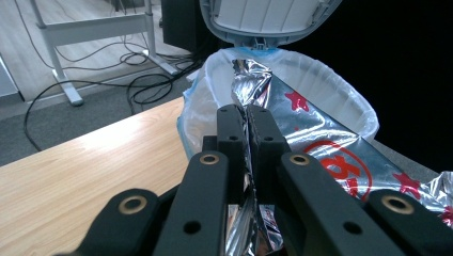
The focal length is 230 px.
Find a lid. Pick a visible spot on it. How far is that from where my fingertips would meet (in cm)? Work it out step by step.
Where the fingertips would meet: at (236, 118), depth ~ 10.8 cm
Lid: at (259, 24), depth ~ 33.4 cm
Ahead = object depth - fingertip depth = 33.4 - 10.8 = 22.6 cm
Right of the fingertips ~ 4.2 cm
Down from the fingertips ~ -14.6 cm
Distance = sqrt(ahead**2 + right**2 + down**2) = sqrt(22.6**2 + 4.2**2 + (-14.6)**2) = 27.2 cm
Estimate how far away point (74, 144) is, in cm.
48.1
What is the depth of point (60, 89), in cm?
161.9
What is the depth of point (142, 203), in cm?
6.1
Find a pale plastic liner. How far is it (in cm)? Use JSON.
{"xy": [306, 74], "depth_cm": 36.4}
